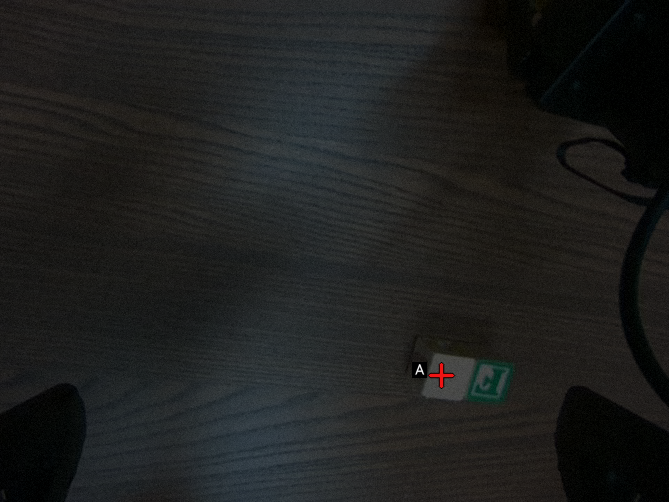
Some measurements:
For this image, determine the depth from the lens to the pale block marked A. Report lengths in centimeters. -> 28.9
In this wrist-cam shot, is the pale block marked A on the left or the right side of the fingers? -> right
